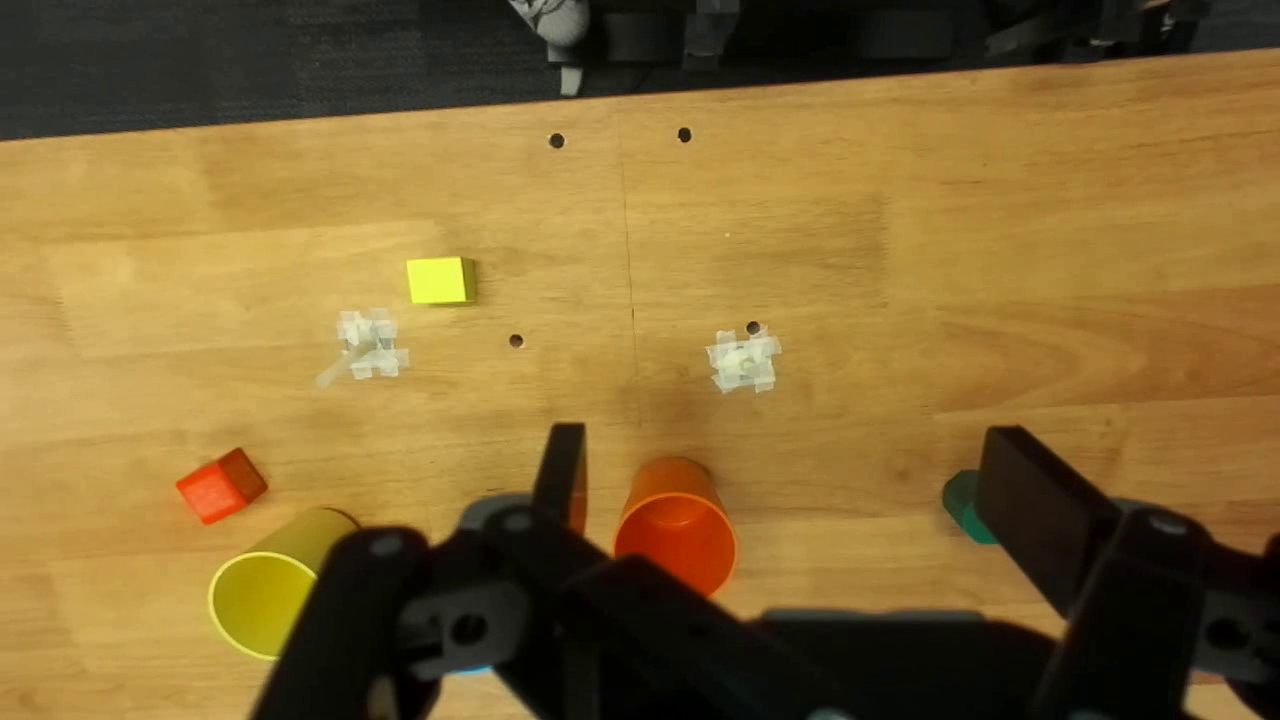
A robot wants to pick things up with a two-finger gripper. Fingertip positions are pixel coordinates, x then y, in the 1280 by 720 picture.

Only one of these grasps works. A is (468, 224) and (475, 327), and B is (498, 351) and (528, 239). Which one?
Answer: A

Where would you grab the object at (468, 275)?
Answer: [[403, 279], [490, 276]]

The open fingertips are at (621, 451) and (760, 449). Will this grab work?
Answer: No

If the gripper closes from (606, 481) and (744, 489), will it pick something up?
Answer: Yes

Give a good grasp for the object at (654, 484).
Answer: [[605, 491], [742, 486]]

